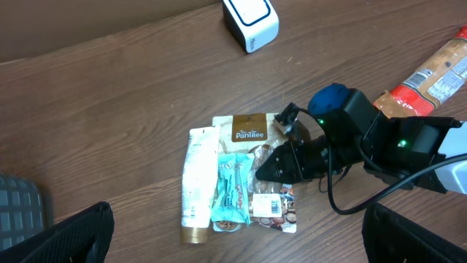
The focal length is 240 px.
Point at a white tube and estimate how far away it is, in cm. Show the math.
Position in the image: (200, 167)
Edges: (196, 242), (202, 128)
Apparent size = √((202 - 196)² + (242 - 128)²) = 114 px
Actual size ≈ 21.4 cm
Distance = focal length · actual size / apparent size = 240 · 21.4 / 114 = 45.1 cm
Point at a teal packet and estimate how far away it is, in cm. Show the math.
Position in the image: (230, 208)
Edges: (230, 221), (235, 153)
Apparent size = √((235 - 230)² + (221 - 153)²) = 68 px
Actual size ≈ 12.2 cm
Distance = focal length · actual size / apparent size = 240 · 12.2 / 68 = 43.1 cm
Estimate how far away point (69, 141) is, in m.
0.50
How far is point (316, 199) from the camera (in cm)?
46.0
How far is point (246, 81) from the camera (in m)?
0.53
